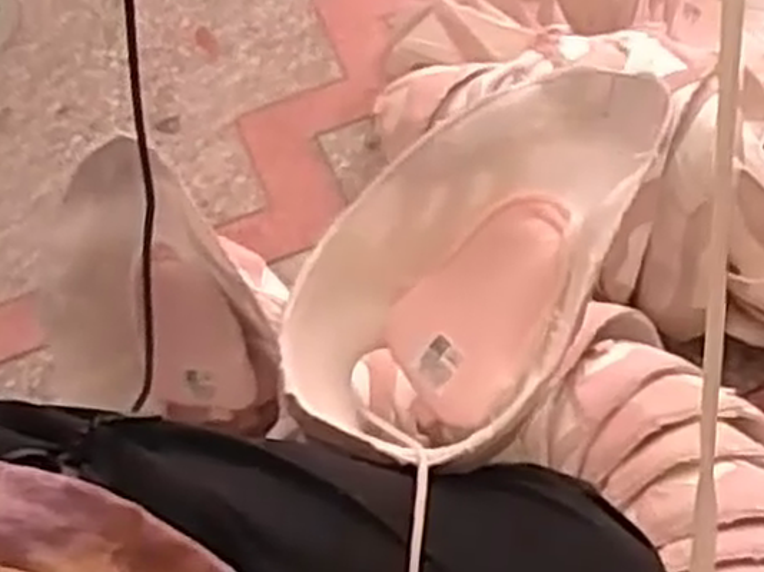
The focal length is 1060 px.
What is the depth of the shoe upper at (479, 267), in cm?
52.0
